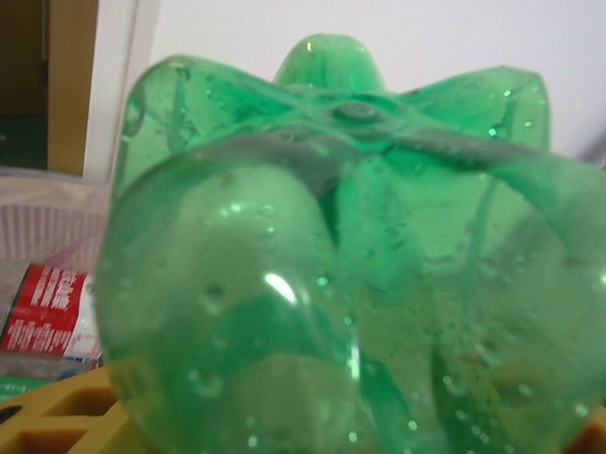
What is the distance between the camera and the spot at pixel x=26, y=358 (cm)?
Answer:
25.5 cm
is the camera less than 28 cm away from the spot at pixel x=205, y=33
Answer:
No
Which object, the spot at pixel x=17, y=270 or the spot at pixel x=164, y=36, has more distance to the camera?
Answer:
The spot at pixel x=164, y=36
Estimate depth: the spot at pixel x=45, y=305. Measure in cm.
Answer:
25.7 cm
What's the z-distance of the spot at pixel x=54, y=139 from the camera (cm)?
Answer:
51.8 cm
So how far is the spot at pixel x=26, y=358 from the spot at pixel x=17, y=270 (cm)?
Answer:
6.3 cm
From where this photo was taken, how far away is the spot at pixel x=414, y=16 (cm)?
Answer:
52.3 cm
